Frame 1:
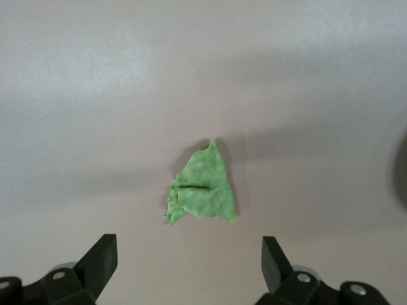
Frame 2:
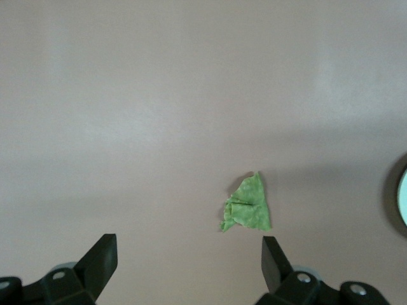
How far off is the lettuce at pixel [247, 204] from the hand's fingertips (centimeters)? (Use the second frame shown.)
30.6cm

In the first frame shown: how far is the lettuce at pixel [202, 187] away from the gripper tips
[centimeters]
14.4cm

